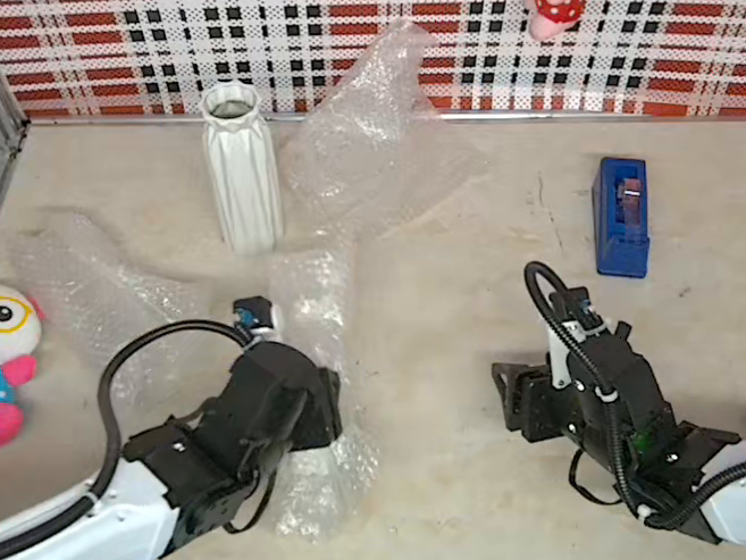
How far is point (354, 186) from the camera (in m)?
1.149
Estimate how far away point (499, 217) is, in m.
1.128
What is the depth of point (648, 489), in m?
0.662
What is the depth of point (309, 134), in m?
1.193
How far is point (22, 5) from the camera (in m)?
1.116
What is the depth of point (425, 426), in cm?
93.3
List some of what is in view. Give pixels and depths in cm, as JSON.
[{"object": "blue box", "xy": [622, 243], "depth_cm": 102.3}, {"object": "tall white ribbed vase", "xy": [243, 153], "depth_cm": 94.4}, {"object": "crumpled bubble wrap pile", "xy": [367, 160], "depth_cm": 118.4}]
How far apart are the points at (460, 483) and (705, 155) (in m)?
0.634
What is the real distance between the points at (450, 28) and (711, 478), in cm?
73.6
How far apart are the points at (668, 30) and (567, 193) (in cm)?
27.6
